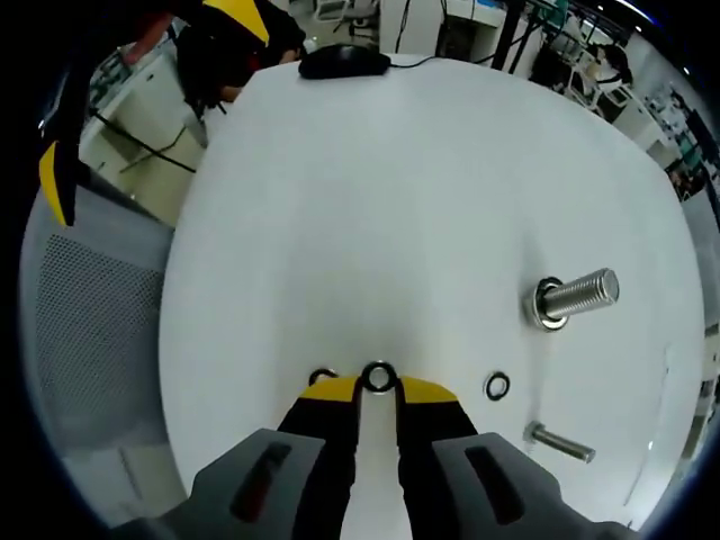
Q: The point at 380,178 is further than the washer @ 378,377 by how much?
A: From the viewpoint, the point at 380,178 is farther than the washer @ 378,377 by approximately 1.4 in.
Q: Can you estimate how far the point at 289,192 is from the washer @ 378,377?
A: The actual distance between the washer @ 378,377 and the point at 289,192 is close to 5.3 in.
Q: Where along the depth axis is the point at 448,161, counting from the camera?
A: Measured from the camera, the point at 448,161 is 6.4 in away.
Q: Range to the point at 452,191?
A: The photo places the point at 452,191 at a depth of 6.0 in.
